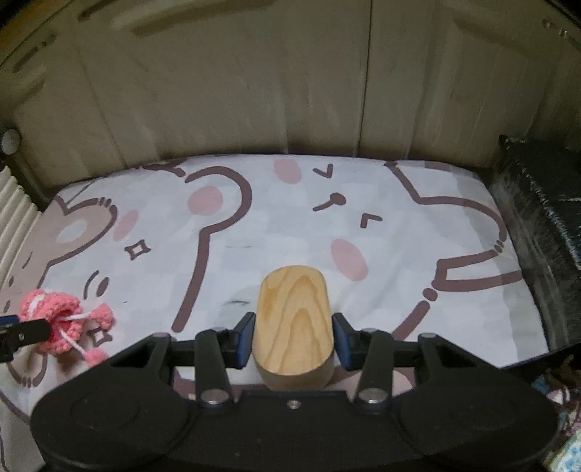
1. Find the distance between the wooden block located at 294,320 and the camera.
5.0 inches
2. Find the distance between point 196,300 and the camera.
8.7 inches
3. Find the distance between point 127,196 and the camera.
12.2 inches
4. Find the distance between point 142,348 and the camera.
3.1 inches
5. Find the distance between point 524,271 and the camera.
8.8 inches
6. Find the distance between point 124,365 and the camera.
2.6 inches
